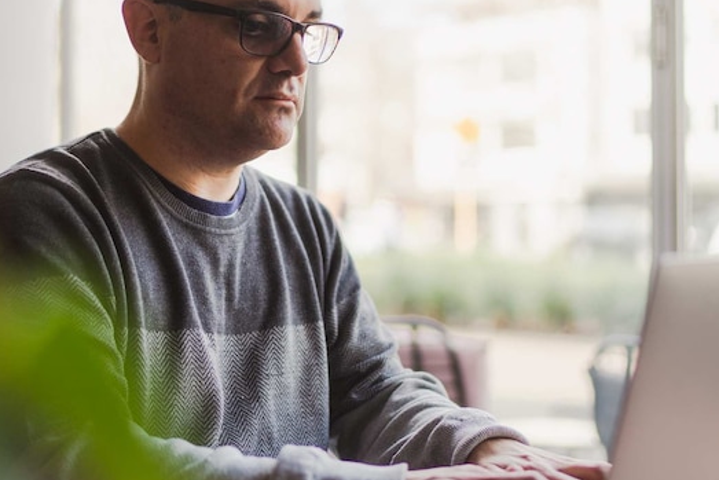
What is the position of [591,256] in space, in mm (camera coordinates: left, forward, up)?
(-635, 2945, -45)

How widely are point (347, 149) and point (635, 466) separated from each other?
257 cm

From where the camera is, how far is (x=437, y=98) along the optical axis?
10.6 ft

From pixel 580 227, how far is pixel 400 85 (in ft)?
2.39

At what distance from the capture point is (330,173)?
129 inches

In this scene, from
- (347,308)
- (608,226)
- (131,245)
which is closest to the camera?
(131,245)

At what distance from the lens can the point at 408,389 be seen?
58.8 inches

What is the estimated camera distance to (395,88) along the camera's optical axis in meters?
3.30

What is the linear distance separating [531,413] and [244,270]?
177 centimetres

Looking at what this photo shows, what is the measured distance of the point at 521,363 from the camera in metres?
3.13

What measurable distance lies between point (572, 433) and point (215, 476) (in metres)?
2.25

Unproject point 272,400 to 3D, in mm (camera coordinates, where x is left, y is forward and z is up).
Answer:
(123, 1518, -228)

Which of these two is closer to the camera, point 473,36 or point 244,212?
point 244,212

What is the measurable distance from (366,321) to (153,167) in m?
0.41

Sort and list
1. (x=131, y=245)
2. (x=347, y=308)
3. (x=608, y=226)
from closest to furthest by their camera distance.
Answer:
(x=131, y=245), (x=347, y=308), (x=608, y=226)

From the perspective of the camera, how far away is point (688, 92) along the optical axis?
2.59 m

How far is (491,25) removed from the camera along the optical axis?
10.3ft

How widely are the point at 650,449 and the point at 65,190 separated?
827 millimetres

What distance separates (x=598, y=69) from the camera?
9.41 ft

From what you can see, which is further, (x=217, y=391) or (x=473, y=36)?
(x=473, y=36)

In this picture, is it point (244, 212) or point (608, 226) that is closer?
point (244, 212)

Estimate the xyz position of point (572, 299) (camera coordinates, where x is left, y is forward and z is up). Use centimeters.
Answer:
(-60, 302, -17)

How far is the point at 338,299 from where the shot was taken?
1670 mm
